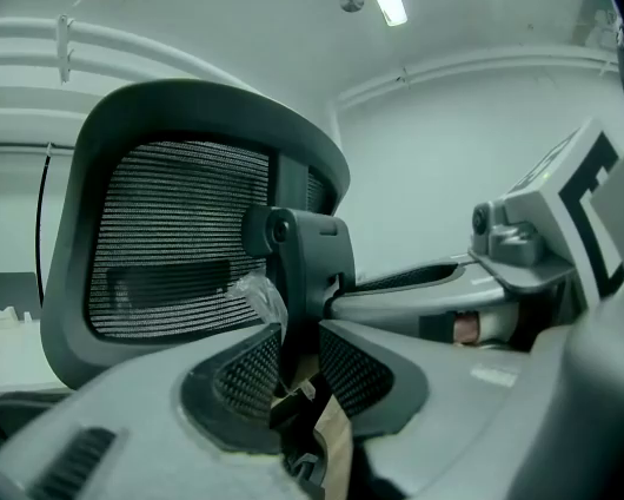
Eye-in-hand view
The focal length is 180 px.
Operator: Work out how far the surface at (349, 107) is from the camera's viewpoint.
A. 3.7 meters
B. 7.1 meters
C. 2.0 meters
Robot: C
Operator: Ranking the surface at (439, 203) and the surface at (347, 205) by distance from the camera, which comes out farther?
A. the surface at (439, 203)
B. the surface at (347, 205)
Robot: B
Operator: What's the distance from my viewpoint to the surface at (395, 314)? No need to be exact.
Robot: 0.1 meters
